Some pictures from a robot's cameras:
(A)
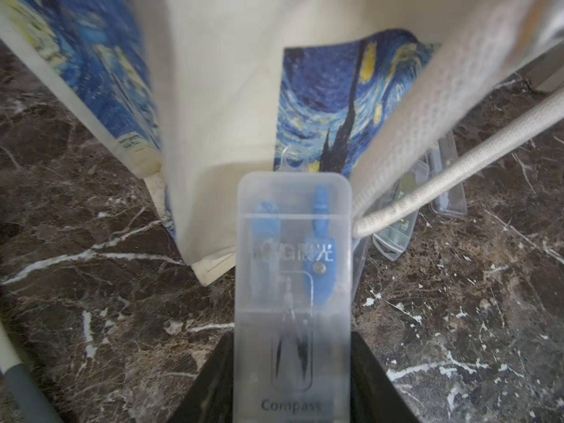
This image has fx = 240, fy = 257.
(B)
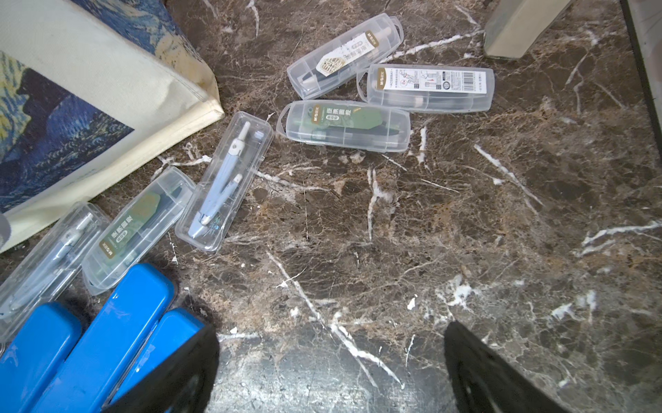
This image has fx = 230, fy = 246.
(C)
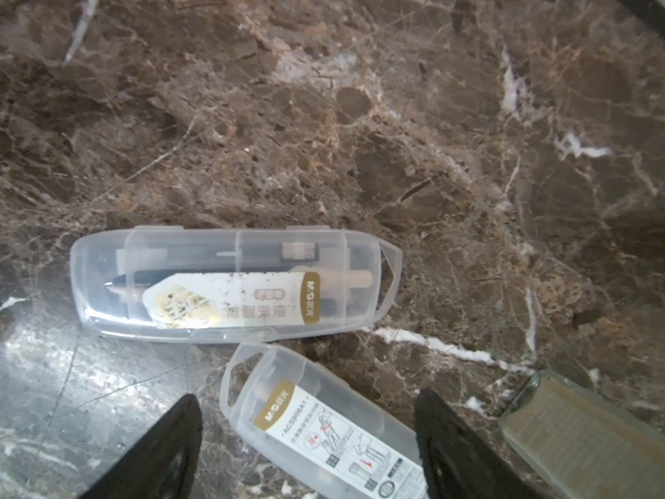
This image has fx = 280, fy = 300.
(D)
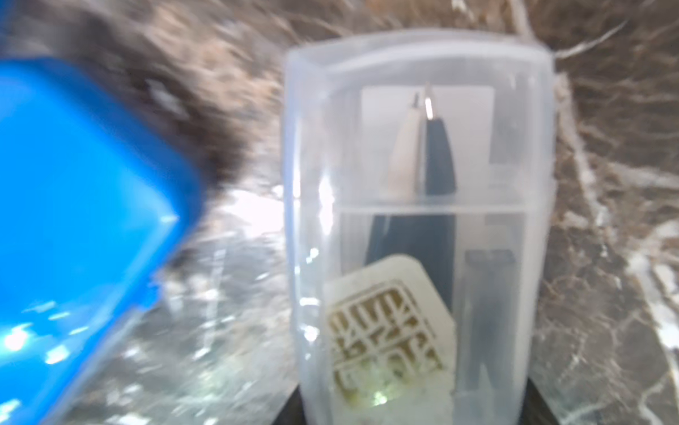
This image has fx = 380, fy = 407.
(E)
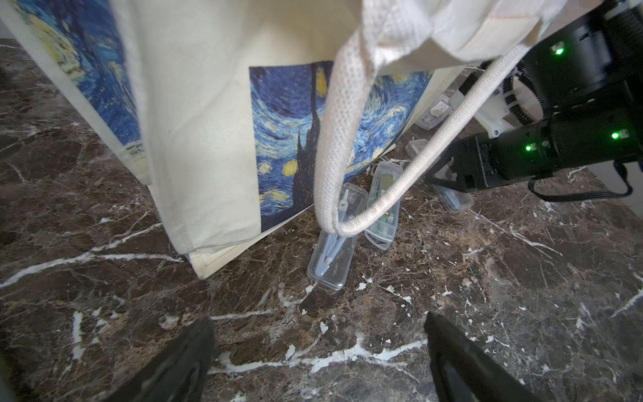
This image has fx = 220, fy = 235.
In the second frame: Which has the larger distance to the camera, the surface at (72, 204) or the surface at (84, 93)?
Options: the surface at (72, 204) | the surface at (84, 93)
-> the surface at (72, 204)
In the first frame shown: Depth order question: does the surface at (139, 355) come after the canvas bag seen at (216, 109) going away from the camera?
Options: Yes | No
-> Yes
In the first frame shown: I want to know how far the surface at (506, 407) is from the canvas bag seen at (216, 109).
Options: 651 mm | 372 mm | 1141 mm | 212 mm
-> 372 mm
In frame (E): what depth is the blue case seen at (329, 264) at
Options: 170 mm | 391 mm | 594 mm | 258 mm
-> 258 mm
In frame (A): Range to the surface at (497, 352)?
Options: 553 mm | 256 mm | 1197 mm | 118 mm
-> 256 mm
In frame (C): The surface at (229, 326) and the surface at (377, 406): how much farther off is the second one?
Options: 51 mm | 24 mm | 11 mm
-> 24 mm
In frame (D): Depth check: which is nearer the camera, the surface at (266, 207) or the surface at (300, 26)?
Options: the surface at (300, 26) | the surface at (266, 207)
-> the surface at (300, 26)
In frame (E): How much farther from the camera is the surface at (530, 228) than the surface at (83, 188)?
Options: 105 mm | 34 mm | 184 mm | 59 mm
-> 105 mm
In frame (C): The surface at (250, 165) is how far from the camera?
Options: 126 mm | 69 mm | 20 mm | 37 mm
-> 126 mm
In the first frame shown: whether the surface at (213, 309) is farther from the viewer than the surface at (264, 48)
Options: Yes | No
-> Yes
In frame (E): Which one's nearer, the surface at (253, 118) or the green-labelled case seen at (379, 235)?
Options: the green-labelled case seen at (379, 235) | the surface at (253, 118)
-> the surface at (253, 118)
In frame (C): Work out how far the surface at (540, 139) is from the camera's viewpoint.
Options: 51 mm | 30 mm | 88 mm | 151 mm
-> 151 mm
